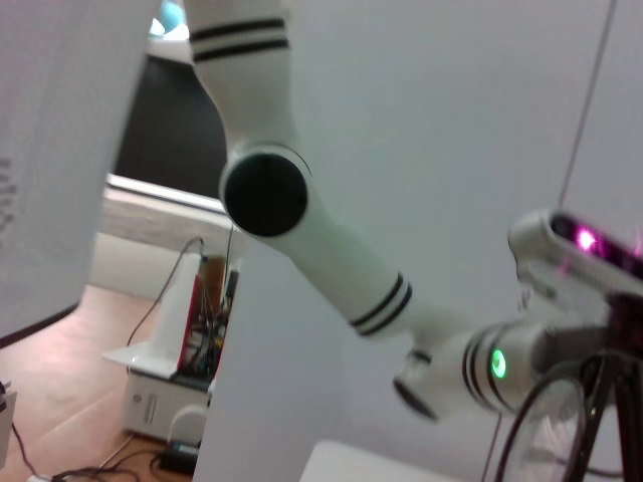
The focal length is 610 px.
Comparing the spot at 478,261 and the spot at 81,211, the more distant object is the spot at 478,261.
Seen from the camera, the spot at 113,227 lies at a depth of 249.3 cm.
Checking the spot at 147,436 against the spot at 486,209, the one with less depth is the spot at 486,209.
Measured from the camera, the spot at 206,135 is 276.6 cm away.
The distance between the camera and the spot at 418,63 comes out to 70.3 cm.
